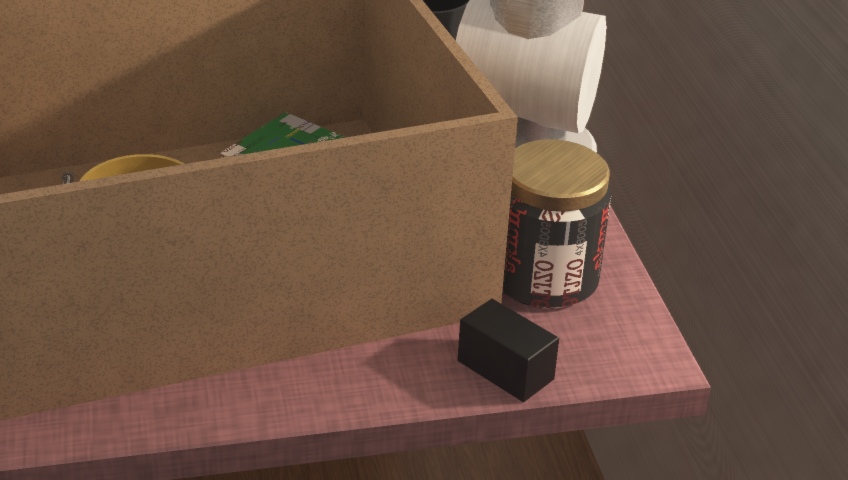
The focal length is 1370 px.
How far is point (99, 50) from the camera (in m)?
1.104
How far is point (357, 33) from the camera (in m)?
1.180
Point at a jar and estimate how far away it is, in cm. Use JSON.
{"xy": [556, 223], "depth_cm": 97.4}
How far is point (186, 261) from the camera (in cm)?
89.0
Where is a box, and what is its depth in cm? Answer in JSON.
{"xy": [507, 349], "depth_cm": 93.0}
